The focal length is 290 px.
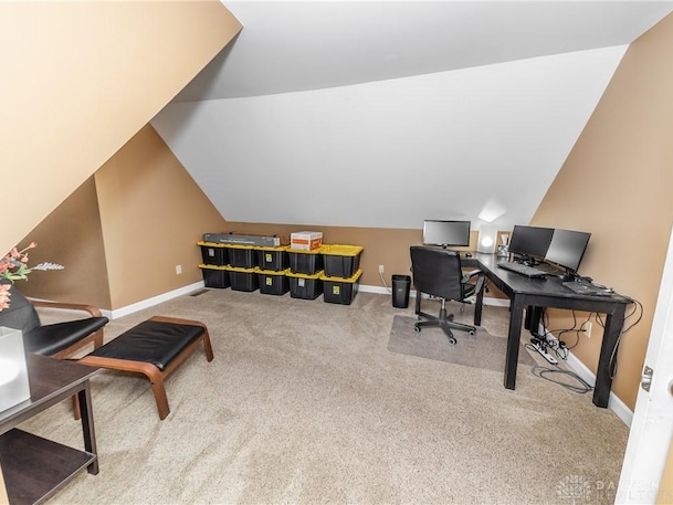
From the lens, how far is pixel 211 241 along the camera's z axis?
440 cm

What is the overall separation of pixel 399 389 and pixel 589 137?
2538mm

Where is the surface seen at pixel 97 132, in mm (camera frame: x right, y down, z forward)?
(-1054, -531, 1265)

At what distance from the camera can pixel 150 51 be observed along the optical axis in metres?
1.38

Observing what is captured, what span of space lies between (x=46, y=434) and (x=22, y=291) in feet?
10.1

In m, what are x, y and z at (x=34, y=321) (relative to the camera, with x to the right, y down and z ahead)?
(-2.28, 0.52, 2.15)

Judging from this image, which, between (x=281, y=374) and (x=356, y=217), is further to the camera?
(x=356, y=217)

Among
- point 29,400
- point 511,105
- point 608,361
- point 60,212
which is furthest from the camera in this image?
point 60,212

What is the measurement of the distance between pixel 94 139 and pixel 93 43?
37 cm

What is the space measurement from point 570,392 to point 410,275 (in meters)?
2.15

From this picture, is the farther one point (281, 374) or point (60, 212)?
point (60, 212)

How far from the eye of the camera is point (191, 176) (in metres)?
4.13

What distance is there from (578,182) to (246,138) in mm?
3297

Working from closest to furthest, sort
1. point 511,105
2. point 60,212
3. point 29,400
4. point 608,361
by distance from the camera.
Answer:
point 29,400 < point 608,361 < point 511,105 < point 60,212

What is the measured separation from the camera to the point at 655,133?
1791 millimetres

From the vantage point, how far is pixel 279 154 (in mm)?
3433

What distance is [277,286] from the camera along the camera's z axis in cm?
424

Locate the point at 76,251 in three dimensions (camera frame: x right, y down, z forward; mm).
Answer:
(-2983, -13, 3286)

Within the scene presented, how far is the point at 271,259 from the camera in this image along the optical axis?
4.21m

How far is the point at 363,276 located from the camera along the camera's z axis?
14.6 feet

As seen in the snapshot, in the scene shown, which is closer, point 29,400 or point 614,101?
point 29,400

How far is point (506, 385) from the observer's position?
216 centimetres

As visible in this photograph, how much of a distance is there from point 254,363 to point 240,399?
473 mm
